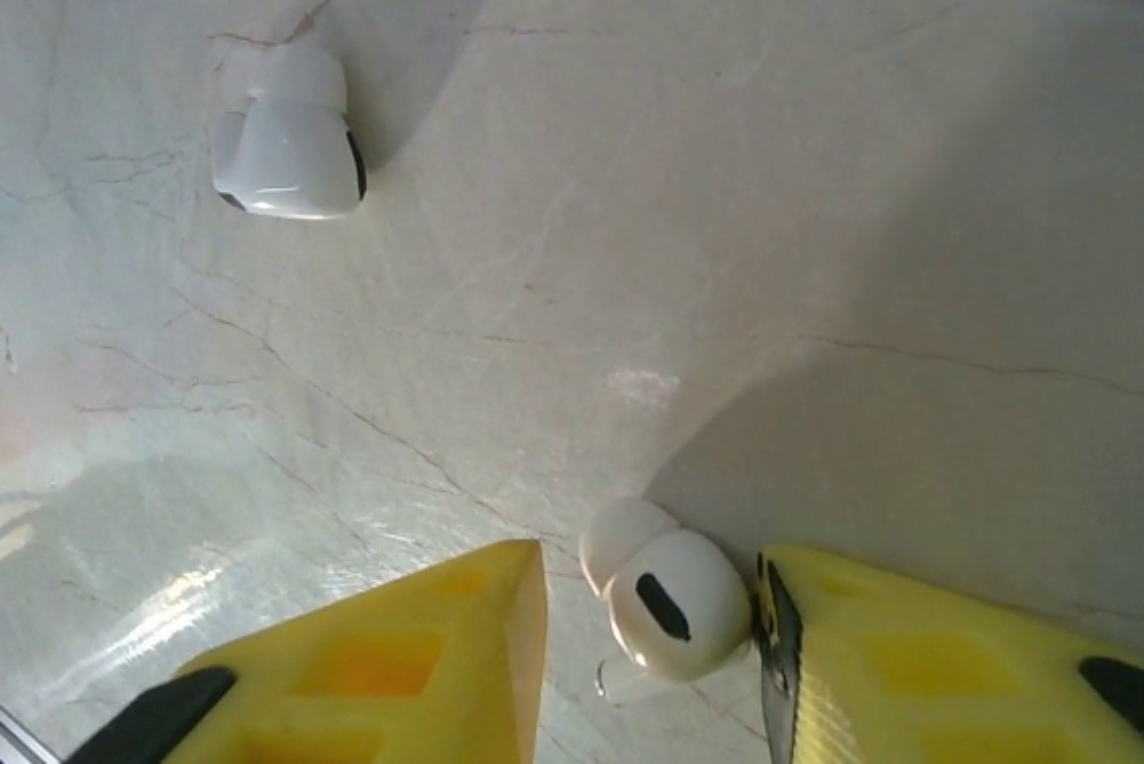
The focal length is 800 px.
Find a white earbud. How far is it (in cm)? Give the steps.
Location: (286, 159)
Endpoints: (288, 45), (288, 217)
Size in pixels = 217 - 45 = 172 px
Actual size ≈ 2.2 cm
Depth = focal length × actual size / size in pixels = 800 × 2.2 / 172 = 10.2 cm
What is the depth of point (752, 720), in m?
0.100
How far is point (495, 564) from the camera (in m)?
0.083
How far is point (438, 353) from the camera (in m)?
0.113
